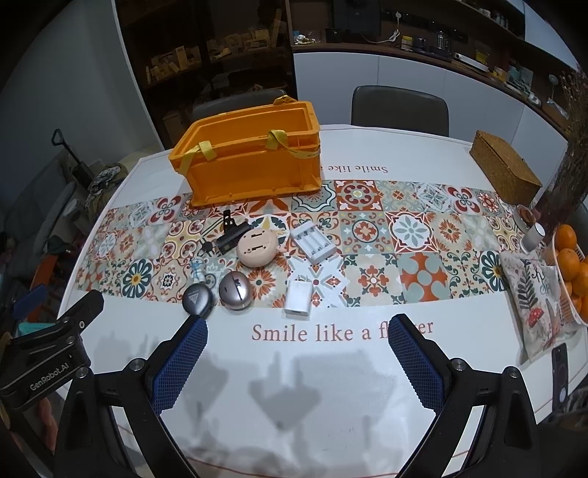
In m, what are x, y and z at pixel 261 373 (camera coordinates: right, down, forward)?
(-0.051, 0.168, 0.284)

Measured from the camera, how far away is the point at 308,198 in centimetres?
46.4

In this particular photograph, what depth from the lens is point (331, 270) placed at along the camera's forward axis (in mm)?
365

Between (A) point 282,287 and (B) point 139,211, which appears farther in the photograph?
(B) point 139,211

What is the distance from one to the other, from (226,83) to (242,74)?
0.175 meters

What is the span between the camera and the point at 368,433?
8.71 inches

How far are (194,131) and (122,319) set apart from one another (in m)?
0.453

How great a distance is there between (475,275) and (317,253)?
307 millimetres

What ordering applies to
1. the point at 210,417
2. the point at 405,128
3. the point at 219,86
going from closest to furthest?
the point at 210,417
the point at 405,128
the point at 219,86

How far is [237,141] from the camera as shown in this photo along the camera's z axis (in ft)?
1.164

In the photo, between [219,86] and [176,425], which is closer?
[176,425]

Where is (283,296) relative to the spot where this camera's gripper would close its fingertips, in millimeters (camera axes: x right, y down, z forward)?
(-22, 30, 218)

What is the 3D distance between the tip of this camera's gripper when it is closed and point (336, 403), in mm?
211

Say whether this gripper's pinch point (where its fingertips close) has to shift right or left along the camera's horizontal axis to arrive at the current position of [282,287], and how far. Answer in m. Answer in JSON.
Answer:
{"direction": "left", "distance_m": 0.024}

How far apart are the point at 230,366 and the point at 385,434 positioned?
0.796 ft

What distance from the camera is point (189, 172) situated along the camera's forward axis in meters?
0.392

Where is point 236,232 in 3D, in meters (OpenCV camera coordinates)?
(-0.107, -0.037, 0.393)

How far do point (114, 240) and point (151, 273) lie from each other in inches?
8.59

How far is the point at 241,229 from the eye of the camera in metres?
0.395

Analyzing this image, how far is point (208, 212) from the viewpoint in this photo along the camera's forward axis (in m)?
0.469

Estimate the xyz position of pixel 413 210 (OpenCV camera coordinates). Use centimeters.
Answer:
(24.2, -8.9, 42.4)

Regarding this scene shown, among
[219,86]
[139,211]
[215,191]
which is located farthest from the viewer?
[219,86]

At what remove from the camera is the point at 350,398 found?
0.834ft

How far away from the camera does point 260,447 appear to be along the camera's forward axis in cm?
22.2

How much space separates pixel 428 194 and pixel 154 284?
61.7 cm

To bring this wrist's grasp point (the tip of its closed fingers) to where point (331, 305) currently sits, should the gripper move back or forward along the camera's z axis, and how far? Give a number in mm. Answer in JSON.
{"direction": "forward", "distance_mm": 202}

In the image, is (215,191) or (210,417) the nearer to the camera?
(210,417)
